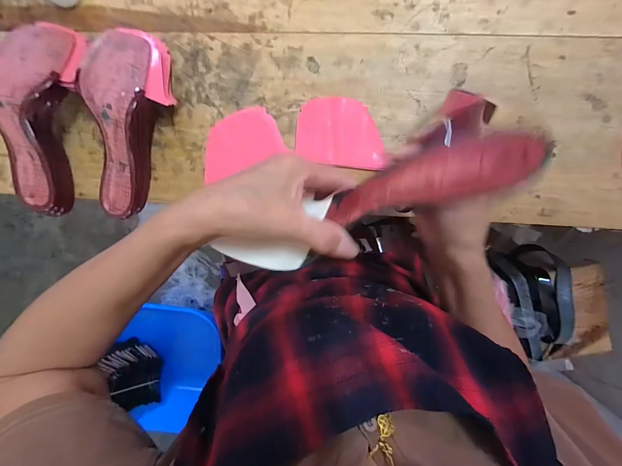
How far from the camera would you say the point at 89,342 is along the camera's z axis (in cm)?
22.9

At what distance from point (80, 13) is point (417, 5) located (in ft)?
1.53

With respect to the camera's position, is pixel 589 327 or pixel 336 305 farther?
pixel 589 327

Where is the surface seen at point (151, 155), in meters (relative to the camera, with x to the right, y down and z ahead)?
(-0.236, -0.115, 0.409)

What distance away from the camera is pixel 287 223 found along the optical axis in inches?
7.90

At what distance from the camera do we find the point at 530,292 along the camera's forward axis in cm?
57.4

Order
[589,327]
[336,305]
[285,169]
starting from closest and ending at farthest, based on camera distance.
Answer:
[285,169] < [336,305] < [589,327]

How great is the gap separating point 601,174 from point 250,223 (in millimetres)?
471

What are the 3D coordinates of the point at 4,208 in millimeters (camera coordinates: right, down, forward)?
(-1211, -95, 1096)

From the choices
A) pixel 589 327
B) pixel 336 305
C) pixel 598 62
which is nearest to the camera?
pixel 336 305

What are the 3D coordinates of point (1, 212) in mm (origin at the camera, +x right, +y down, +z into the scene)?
(-1222, -79, 1095)

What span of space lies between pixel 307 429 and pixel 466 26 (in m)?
0.48

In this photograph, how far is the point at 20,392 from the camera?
0.20 metres

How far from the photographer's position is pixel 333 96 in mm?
378

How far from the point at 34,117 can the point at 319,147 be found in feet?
1.21

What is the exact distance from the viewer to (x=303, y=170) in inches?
8.54

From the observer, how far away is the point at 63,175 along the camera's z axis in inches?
15.94

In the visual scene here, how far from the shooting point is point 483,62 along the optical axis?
0.36m

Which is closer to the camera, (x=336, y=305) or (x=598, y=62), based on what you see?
(x=336, y=305)

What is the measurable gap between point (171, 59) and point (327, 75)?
0.22 metres

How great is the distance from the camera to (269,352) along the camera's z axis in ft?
0.74

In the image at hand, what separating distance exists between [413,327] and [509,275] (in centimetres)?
46.3

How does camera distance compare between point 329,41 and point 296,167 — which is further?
point 329,41
